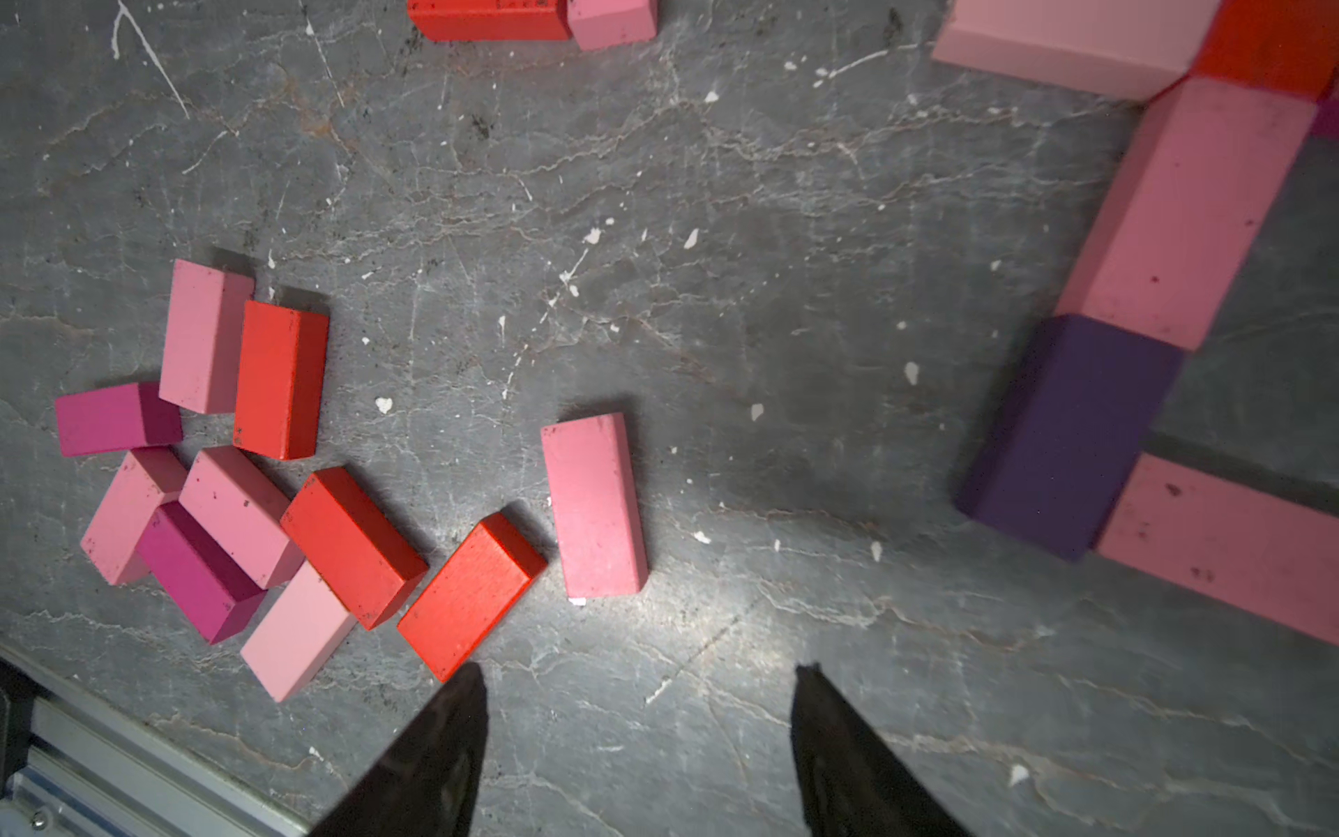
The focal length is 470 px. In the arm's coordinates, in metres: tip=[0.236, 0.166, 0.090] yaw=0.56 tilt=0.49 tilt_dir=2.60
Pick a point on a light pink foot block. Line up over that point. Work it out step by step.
Light pink foot block: pixel (593, 489)
Going straight down, the gripper lands at: (699, 560)
Error right in the picture ≈ -0.036 m
Error up in the picture ≈ 0.025 m
Picture right, in the arm's axes = (cos(yaw), sin(yaw)) = (cos(0.56), sin(0.56)) = (0.847, 0.531)
Picture up, in the arm's axes = (-sin(yaw), cos(yaw)) = (-0.531, 0.847)
Move = error right × picture right + error up × picture up = -0.036 × (0.847, 0.531) + 0.025 × (-0.531, 0.847) = (-0.044, 0.002) m
New position = tip + move = (0.236, 0.166) + (-0.044, 0.002) = (0.192, 0.168) m
Distance to move = √((-0.044)² + 0.002²) = 0.044 m
Lined up already (within 0.02 m)? 0.044 ≥ 0.02, so no
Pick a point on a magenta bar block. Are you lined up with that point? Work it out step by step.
Magenta bar block: pixel (123, 416)
Going straight down, the gripper lands at: (699, 560)
Error right in the picture ≈ -0.270 m
Error up in the picture ≈ 0.046 m
Picture right, in the arm's axes = (cos(yaw), sin(yaw)) = (cos(0.56), sin(0.56)) = (0.847, 0.531)
Picture up, in the arm's axes = (-sin(yaw), cos(yaw)) = (-0.531, 0.847)
Move = error right × picture right + error up × picture up = -0.270 × (0.847, 0.531) + 0.046 × (-0.531, 0.847) = (-0.253, -0.104) m
New position = tip + move = (0.236, 0.166) + (-0.253, -0.104) = (-0.017, 0.062) m
Distance to move = √((-0.253)² + (-0.104)²) = 0.274 m
Lined up (within 0.02 m)? 0.274 ≥ 0.02, so no
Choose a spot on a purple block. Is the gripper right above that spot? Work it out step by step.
Purple block: pixel (1095, 379)
Going straight down, the gripper lands at: (699, 560)
Error right in the picture ≈ 0.111 m
Error up in the picture ≈ 0.062 m
Picture right, in the arm's axes = (cos(yaw), sin(yaw)) = (cos(0.56), sin(0.56)) = (0.847, 0.531)
Picture up, in the arm's axes = (-sin(yaw), cos(yaw)) = (-0.531, 0.847)
Move = error right × picture right + error up × picture up = 0.111 × (0.847, 0.531) + 0.062 × (-0.531, 0.847) = (0.061, 0.111) m
New position = tip + move = (0.236, 0.166) + (0.061, 0.111) = (0.297, 0.277) m
Distance to move = √(0.061² + 0.111²) = 0.127 m
Lined up (within 0.02 m)? 0.127 ≥ 0.02, so no
